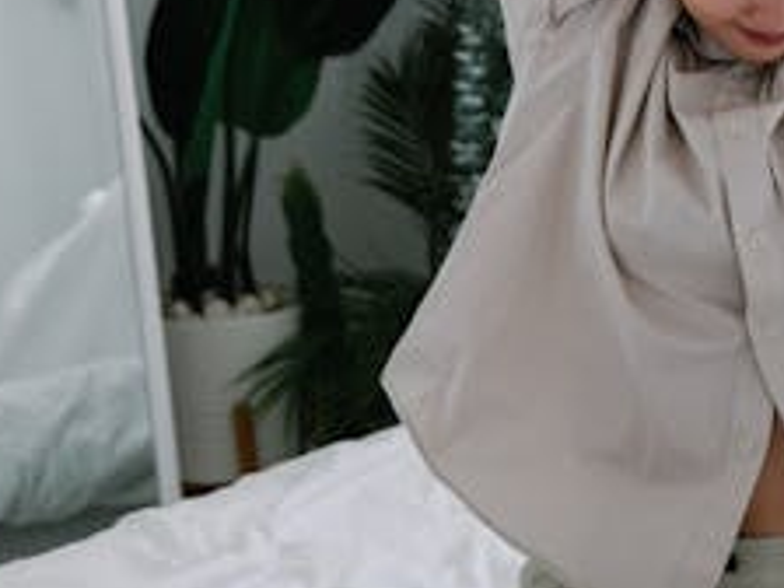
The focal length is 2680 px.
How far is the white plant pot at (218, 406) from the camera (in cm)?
347.1
